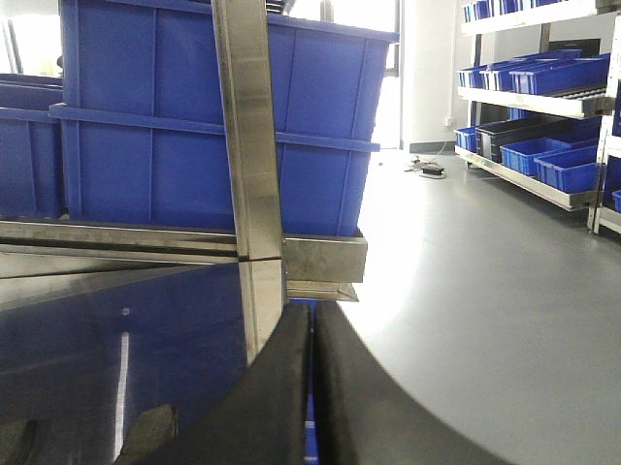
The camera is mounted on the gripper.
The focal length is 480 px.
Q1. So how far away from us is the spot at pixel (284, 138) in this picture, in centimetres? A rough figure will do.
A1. 70 cm.

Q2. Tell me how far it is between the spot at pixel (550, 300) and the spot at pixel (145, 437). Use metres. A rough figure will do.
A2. 2.43 m.

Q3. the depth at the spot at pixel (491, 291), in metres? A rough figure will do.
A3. 2.49 m.

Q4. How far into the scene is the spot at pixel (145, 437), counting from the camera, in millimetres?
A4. 330 mm.

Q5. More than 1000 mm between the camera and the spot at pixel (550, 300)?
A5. Yes.

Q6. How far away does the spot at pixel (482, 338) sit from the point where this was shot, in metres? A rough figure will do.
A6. 2.11 m.

